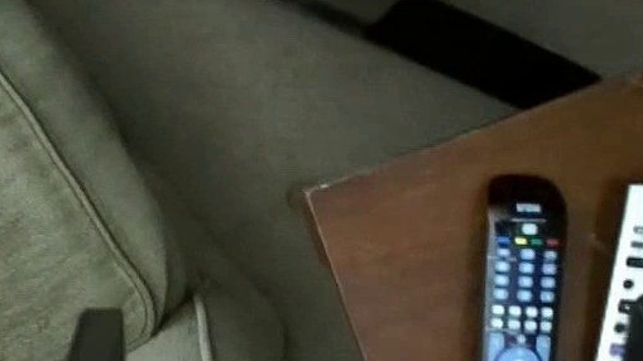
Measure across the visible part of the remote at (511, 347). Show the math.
True size ≈ 4.3 cm
Opposite edges: (482, 345), (553, 350)
Size in pixels = √((553 - 482)² + (350 - 345)²) = 71 px
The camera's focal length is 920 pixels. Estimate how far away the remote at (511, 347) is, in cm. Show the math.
Depth = focal length · true size / size in pixels = 920 · 4.3 / 71 = 55.7 cm
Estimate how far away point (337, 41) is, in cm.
117.7
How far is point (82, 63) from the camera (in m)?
1.18
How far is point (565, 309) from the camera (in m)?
0.59
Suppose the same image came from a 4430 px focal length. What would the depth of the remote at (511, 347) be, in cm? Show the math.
Depth = focal length · true size / size in pixels = 4430 · 4.3 / 71 = 268.3 cm
